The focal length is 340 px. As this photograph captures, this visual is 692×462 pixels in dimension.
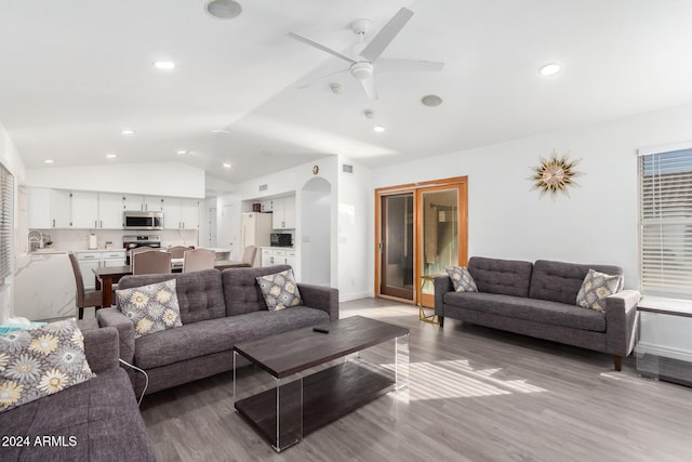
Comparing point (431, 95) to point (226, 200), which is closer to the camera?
point (431, 95)

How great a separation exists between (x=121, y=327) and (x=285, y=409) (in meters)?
1.21

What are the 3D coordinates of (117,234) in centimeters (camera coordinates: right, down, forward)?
(-486, 7, 723)

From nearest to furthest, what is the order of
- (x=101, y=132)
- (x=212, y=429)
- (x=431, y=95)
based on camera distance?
(x=212, y=429), (x=431, y=95), (x=101, y=132)

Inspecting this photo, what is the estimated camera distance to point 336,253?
19.8ft

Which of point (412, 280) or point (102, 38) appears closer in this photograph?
point (102, 38)

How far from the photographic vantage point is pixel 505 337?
4039 millimetres

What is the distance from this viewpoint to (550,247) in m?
4.30

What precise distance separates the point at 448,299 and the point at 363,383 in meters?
2.09

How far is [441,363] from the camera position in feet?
10.7

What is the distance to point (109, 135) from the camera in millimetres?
4664

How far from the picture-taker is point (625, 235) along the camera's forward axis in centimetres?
372

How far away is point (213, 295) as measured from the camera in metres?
3.22

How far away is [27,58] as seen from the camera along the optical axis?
232 centimetres

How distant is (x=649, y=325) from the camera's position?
329cm

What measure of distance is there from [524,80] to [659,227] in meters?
2.12

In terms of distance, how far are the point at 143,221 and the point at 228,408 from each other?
6.05 m

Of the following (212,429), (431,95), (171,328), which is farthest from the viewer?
(431,95)

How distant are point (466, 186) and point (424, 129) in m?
1.19

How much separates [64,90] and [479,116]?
4178mm

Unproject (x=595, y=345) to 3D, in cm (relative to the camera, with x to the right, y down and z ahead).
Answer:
(233, 107, 318)

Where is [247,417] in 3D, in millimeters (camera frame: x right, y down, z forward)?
(-649, 1220, 2230)

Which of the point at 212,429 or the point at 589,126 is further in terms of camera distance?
the point at 589,126
